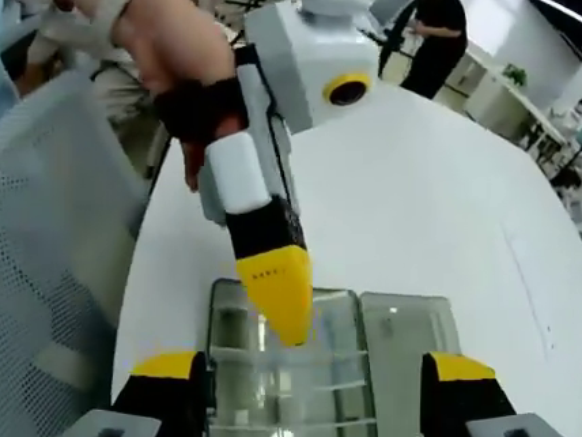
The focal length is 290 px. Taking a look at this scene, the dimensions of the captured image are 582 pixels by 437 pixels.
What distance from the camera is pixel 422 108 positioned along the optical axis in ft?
2.165

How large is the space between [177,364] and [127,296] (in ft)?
0.554

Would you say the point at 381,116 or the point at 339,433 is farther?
the point at 381,116

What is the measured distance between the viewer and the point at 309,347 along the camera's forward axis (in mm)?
232

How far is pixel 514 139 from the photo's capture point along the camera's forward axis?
301.6cm

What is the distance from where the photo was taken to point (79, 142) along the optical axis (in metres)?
0.186

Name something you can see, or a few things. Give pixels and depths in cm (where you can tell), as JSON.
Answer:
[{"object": "box", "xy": [284, 419], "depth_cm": 18.7}, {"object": "mesh chair", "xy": [0, 263]}]

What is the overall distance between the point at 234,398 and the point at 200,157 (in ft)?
0.585

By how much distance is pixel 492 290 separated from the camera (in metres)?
0.333

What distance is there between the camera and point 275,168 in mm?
127

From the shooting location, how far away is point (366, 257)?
310mm

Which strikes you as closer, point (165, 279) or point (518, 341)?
point (165, 279)

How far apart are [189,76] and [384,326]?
0.238 meters

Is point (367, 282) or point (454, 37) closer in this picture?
point (367, 282)

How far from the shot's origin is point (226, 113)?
12.9 cm

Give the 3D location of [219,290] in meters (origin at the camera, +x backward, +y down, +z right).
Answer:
(-0.200, 0.052, -0.052)

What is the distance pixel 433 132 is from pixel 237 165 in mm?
604

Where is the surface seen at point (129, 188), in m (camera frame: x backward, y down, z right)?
(-0.258, -0.031, -0.163)
